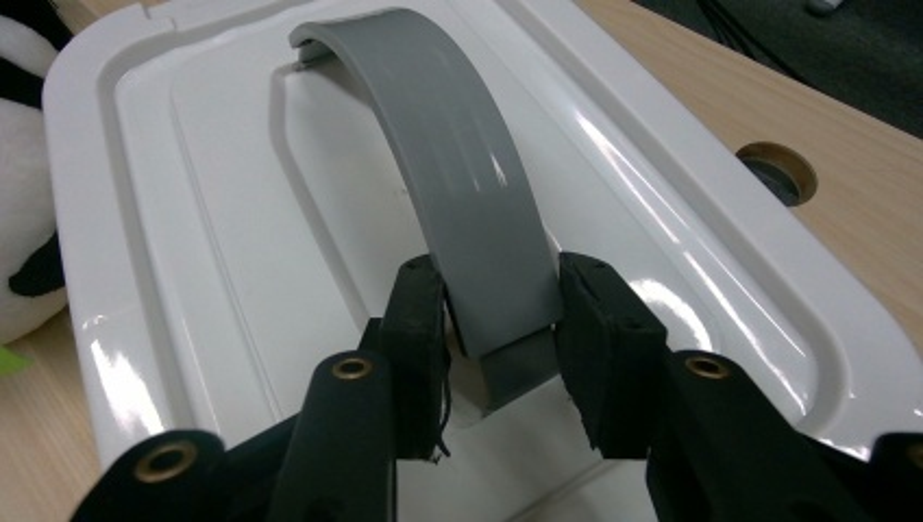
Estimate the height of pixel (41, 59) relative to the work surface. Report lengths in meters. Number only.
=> 0.067
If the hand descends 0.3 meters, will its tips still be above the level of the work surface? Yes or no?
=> no
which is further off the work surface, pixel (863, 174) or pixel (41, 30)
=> pixel (41, 30)
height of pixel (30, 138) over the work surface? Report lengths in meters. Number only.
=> 0.077
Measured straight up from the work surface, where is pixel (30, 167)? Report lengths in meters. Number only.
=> 0.076
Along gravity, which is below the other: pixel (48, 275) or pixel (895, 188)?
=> pixel (895, 188)
